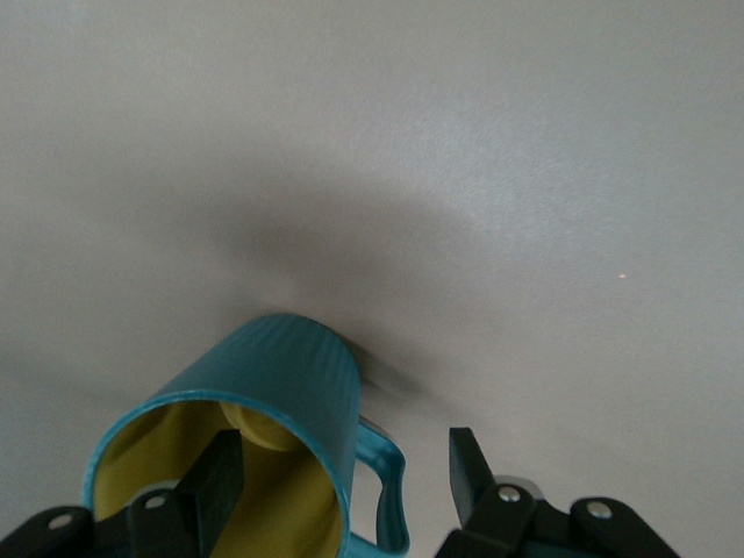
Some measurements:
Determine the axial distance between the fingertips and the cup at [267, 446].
Around 5.3 cm to go.
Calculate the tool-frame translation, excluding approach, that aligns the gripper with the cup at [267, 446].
Move 4.1 cm left and 2.8 cm down.
